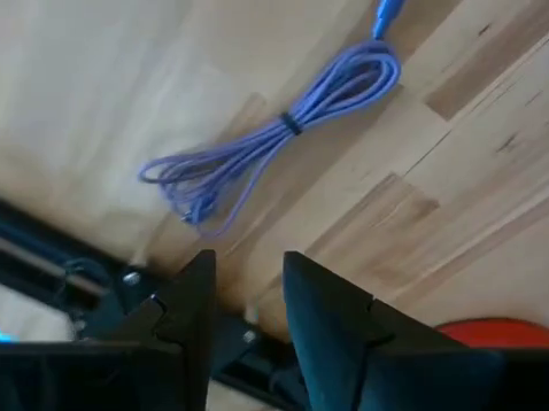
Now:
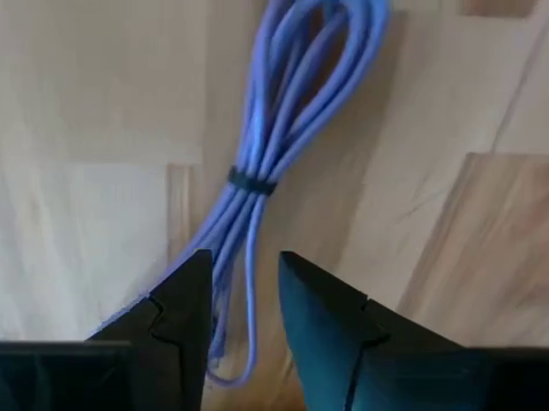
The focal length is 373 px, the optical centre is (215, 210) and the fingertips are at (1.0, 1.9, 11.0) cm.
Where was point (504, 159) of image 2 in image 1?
[405, 184]
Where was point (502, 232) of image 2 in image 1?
[385, 225]
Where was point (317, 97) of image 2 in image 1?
[347, 102]
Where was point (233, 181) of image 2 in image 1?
[283, 119]
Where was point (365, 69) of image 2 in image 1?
[374, 101]
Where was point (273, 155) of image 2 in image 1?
[311, 117]
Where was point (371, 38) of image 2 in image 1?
[384, 87]
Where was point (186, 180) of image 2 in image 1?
[257, 105]
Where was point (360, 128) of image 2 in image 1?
[354, 129]
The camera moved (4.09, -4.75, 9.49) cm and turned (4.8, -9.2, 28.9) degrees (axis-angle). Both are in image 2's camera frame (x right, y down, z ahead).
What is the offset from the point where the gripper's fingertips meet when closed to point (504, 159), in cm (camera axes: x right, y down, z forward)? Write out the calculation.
Match in image 1: (405, 184)
Lens distortion: small
With the camera's turn undone = (405, 184) rotated by (-4.8, 9.2, -28.9) degrees = (449, 102)
Disparity in y = 102 - 159 = -57 px
Pixels from centre = 102 - 210 = -108 px
Depth = (focal length * move down - pixels from centre * move ahead) / disparity = (373 * (-4.75) - (-108) * 9.49) / (-57) = (-1771.75 - (-1024.92)) / (-57) = -746.83 / (-57) = 13.1 cm
Right of the camera ≈ 10.3 cm
Down from the camera ≈ -1.8 cm
From the fingertips = (right, down, depth) - fingertips = (10.3, -1.8, 13.1) - (1.0, 1.9, 11.0) = (9.3, -3.7, 2.1) cm
Is that point where the fingertips would close? no
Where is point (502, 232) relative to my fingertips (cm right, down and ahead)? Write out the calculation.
Match in image 1: (385, 225)
Lens distortion: small
With the camera's turn undone = (385, 225) rotated by (-4.8, 9.2, -28.9) degrees = (453, 150)
Disparity in y = 150 - 232 = -82 px
Pixels from centre = 150 - 210 = -60 px
Depth = (focal length * move down - pixels from centre * move ahead) / disparity = (373 * (-4.75) - (-60) * 9.49) / (-82) = (-1771.75 - (-569.4)) / (-82) = -1202.35 / (-82) = 14.7 cm
Right of the camera ≈ 11.5 cm
Down from the camera ≈ 0.9 cm
From the fingertips = (right, down, depth) - fingertips = (11.5, 0.9, 14.7) - (1.0, 1.9, 11.0) = (10.5, -1.0, 3.7) cm
Is that point where the fingertips would close? no
